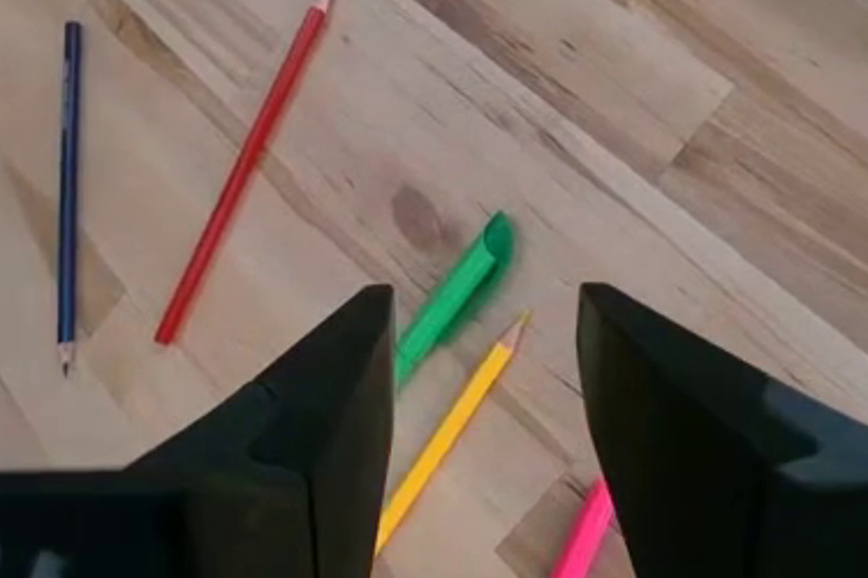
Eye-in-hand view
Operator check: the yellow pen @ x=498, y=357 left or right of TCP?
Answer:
Right
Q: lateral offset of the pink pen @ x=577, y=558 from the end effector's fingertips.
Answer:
Right 4.0 centimetres
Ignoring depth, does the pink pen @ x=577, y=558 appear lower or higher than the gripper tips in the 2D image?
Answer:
Lower
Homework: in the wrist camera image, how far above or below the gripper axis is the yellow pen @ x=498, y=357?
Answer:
Down 9.4 centimetres
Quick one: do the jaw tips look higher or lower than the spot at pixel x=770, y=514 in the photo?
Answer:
Higher
